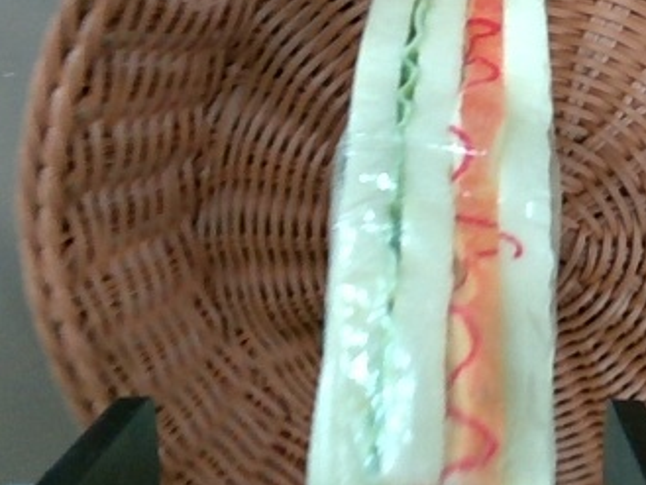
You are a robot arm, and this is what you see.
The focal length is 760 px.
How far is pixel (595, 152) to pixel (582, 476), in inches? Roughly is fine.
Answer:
5
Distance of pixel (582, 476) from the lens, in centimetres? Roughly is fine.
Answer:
27
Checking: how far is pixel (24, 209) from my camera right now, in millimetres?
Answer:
236
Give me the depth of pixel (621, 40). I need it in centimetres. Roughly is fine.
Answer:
22
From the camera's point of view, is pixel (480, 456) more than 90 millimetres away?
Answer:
yes
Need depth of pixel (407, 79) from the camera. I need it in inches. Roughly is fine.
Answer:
7
